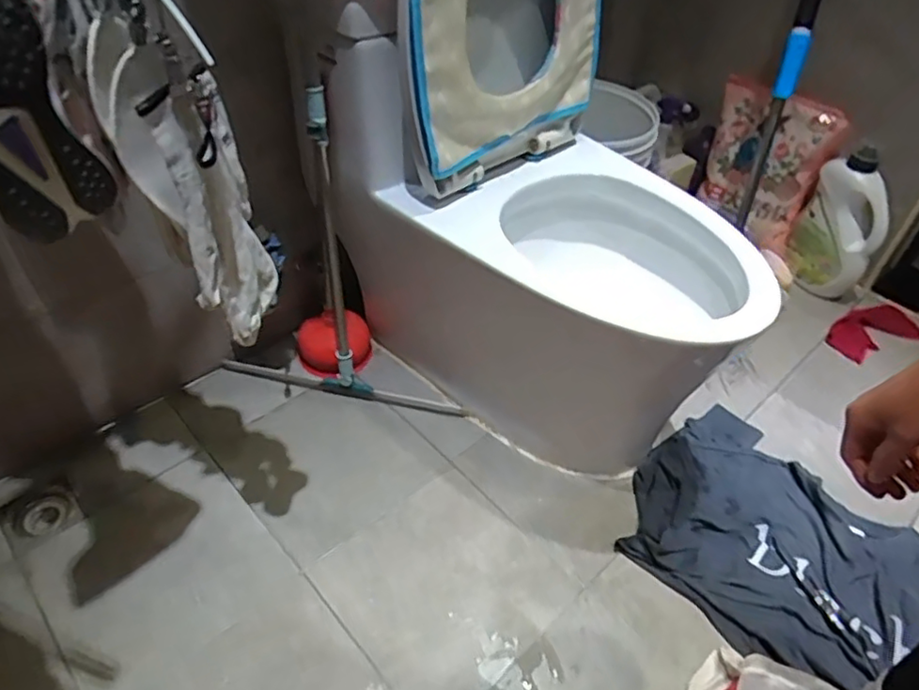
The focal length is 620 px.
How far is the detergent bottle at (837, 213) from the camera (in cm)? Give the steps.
Edge pixels: (875, 149), (807, 292)
Real span ≈ 35.3 cm
Span in the image = √((875 − 807)² + (292 − 149)²) = 158 px
Distance = focal length × real span / span in the image = 620 × 35.3 / 158 = 138.5 cm
